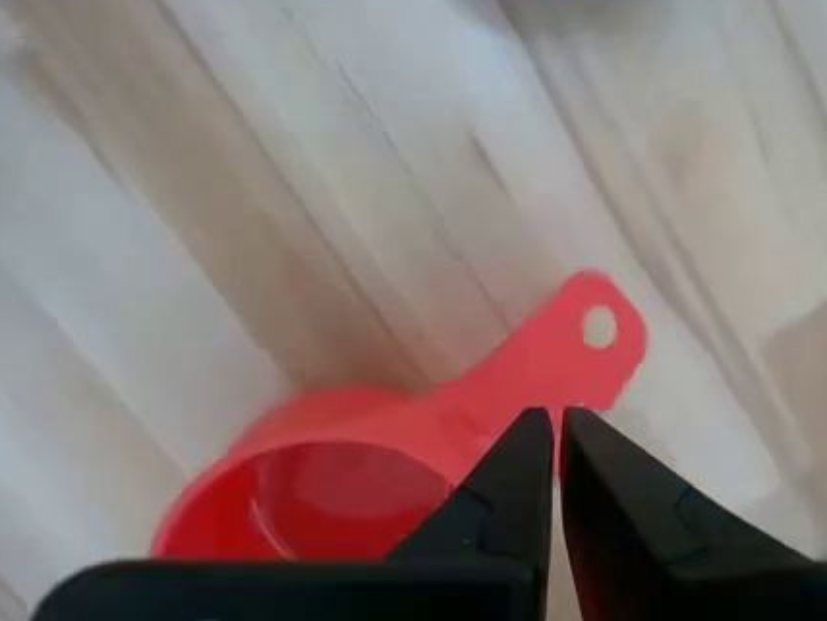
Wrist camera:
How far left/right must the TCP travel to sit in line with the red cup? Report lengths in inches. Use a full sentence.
The left/right displacement of the red cup relative to the tool tip is 2.3 inches left.
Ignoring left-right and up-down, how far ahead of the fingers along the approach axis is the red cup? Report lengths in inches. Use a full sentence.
To be level with the red cup, the gripper must still advance 2.9 inches.
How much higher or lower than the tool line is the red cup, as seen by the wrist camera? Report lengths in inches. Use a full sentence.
In the eye-in-hand camera, the up/down gap between the gripper's aim and the red cup is 2.1 inches down.
